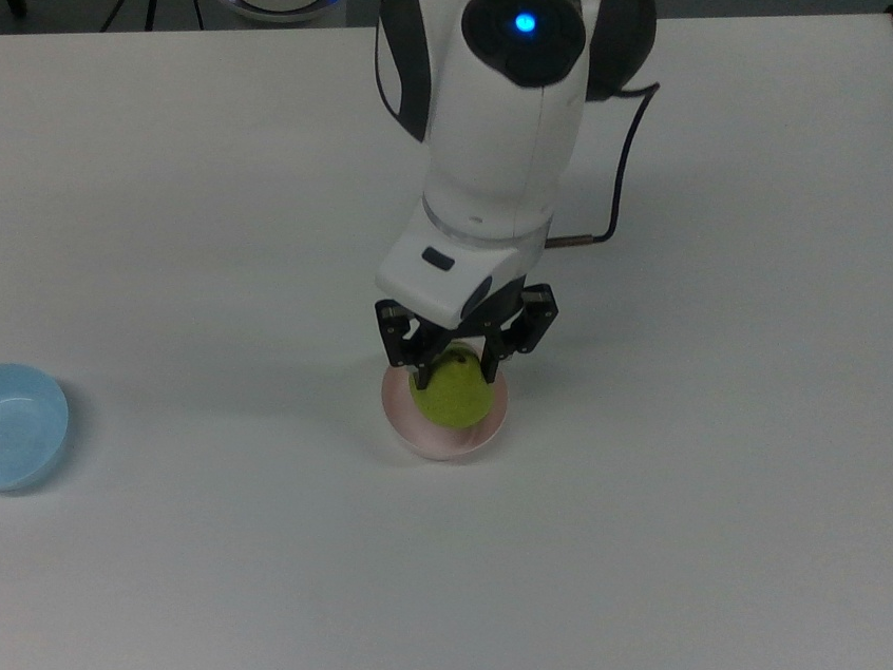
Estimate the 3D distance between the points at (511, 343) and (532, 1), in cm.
31.0
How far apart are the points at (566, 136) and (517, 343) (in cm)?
25.4
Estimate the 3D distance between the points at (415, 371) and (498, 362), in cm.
7.1
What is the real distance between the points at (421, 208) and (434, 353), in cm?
15.4
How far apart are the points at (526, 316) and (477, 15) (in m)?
0.279
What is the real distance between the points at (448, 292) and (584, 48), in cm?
16.6
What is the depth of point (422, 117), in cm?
58.3
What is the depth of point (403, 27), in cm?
57.3
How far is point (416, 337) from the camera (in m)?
0.764
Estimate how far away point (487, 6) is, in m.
0.511
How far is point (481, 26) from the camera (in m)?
0.506
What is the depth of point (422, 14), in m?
0.568
